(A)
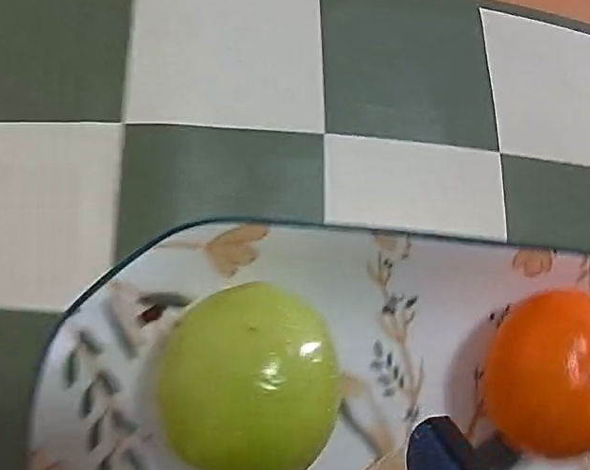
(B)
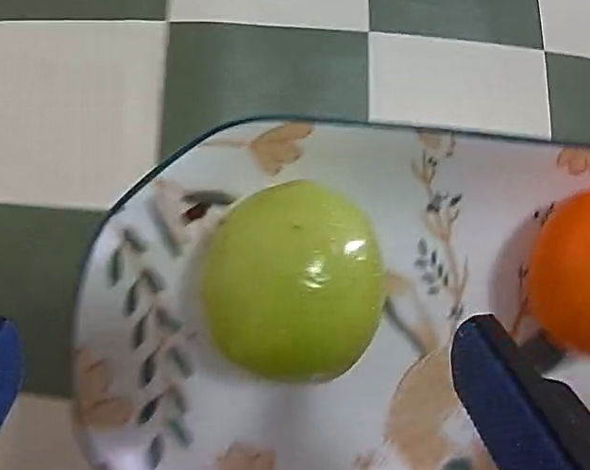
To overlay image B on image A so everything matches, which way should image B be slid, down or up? down
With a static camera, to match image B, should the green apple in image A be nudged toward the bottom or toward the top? toward the top
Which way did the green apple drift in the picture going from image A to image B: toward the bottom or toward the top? toward the top
